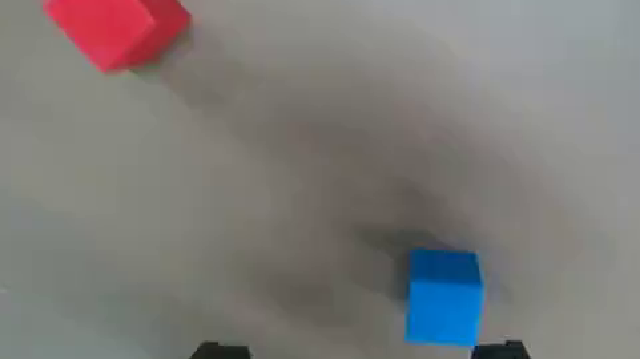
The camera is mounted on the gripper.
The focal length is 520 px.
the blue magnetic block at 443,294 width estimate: 4 cm
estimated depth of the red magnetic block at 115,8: 20 cm
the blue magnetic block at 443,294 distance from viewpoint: 25 cm
